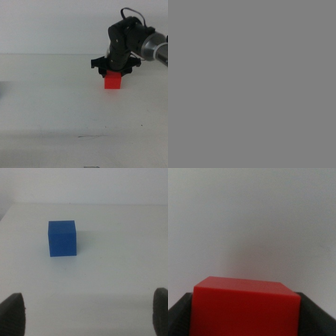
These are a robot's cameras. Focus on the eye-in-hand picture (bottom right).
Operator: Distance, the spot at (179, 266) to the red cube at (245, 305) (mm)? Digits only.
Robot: 85
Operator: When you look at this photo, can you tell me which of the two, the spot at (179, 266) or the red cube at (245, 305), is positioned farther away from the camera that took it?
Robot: spot at (179, 266)
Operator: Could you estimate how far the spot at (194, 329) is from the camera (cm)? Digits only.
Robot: 9.9
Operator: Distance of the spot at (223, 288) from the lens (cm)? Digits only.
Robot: 10.0
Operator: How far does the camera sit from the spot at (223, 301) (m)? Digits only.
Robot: 0.100
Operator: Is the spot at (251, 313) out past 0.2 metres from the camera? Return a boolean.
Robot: False
